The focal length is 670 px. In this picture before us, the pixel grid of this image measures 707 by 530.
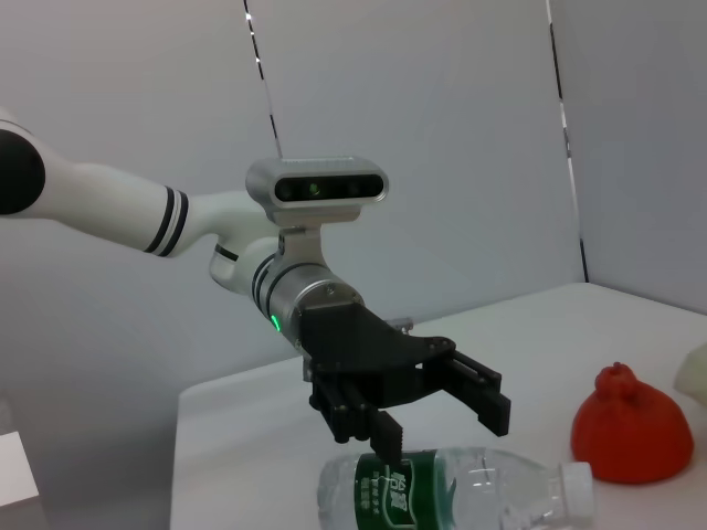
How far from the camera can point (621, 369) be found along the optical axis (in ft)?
1.547

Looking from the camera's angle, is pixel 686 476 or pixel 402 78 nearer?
pixel 686 476

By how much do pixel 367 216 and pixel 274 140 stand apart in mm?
161

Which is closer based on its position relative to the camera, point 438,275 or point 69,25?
point 69,25

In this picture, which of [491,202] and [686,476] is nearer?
[686,476]

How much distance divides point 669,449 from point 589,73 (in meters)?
0.561

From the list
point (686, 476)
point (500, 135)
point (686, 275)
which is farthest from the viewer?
point (500, 135)

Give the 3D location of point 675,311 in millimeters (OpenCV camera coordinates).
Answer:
(367, 53, 789)

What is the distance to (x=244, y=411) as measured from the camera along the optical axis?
0.758 m

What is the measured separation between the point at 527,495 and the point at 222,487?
28.8 cm

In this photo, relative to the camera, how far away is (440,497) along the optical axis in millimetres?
410

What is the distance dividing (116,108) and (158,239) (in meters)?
0.349

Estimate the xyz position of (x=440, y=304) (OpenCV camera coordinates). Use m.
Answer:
(0.114, 0.054, 0.962)

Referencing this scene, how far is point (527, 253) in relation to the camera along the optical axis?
3.203 ft

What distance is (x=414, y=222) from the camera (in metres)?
0.935

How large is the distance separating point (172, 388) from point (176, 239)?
39.2 cm

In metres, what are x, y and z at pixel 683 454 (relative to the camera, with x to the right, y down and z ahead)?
(0.220, 0.128, 0.460)

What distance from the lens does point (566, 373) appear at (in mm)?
680

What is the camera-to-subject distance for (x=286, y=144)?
88.0 centimetres

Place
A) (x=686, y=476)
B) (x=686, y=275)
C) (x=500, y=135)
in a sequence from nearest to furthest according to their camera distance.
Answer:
(x=686, y=476)
(x=686, y=275)
(x=500, y=135)

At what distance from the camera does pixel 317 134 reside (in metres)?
0.886

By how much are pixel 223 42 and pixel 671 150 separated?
1.789 ft

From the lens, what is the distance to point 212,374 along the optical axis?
90.1 centimetres
